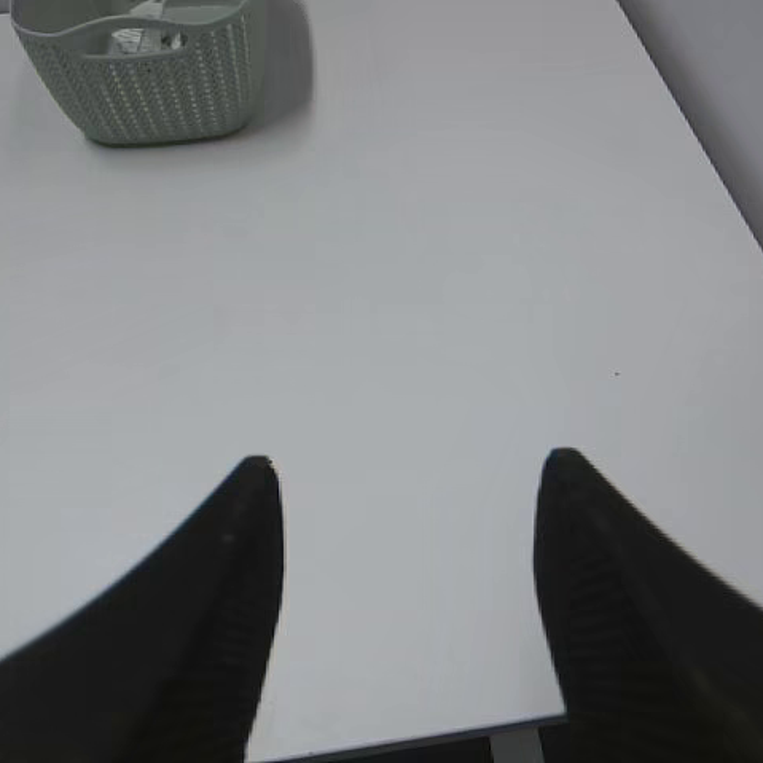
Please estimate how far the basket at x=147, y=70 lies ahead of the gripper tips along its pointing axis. 40.6 cm.
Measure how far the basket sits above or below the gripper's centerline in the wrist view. Up 3.1 cm.
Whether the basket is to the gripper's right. No.
